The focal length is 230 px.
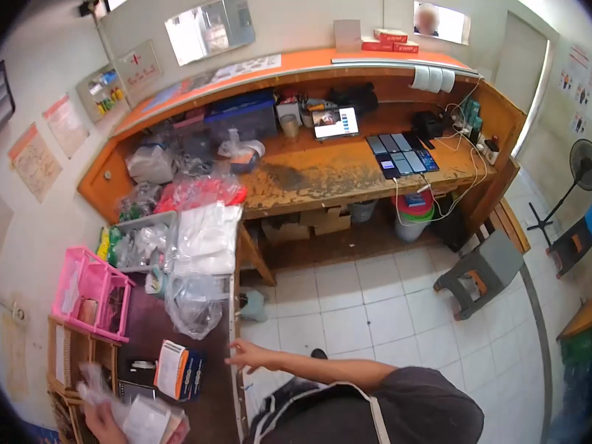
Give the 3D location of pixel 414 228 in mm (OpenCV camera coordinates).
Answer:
(774, 42, 1341)

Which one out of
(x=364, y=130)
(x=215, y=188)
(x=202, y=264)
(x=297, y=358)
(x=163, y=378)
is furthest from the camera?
(x=364, y=130)

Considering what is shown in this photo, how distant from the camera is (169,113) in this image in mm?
899

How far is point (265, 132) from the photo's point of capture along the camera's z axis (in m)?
1.260

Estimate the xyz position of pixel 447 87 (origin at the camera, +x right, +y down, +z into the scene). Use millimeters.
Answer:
(790, -714, 840)

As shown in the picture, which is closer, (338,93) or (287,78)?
(287,78)

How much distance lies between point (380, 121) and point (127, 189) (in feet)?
5.198

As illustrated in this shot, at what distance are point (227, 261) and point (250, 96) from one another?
892 millimetres

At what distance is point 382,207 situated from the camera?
1591 mm

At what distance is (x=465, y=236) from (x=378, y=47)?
56.87 inches

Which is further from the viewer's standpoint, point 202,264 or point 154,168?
point 154,168

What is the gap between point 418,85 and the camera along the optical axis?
859 millimetres

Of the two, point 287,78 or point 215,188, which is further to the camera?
point 215,188

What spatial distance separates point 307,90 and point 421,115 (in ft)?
2.394

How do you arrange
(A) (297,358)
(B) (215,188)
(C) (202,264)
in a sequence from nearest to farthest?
1. (A) (297,358)
2. (C) (202,264)
3. (B) (215,188)

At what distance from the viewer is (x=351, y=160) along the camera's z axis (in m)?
1.079

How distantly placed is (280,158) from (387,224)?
94.7cm

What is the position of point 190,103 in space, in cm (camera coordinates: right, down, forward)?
(-51.4, -56.5, 90.3)

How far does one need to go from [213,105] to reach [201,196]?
0.552m

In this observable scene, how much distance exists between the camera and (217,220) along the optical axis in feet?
3.021

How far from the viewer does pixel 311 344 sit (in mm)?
1357

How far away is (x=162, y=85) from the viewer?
114.7 centimetres

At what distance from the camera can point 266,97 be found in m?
1.130
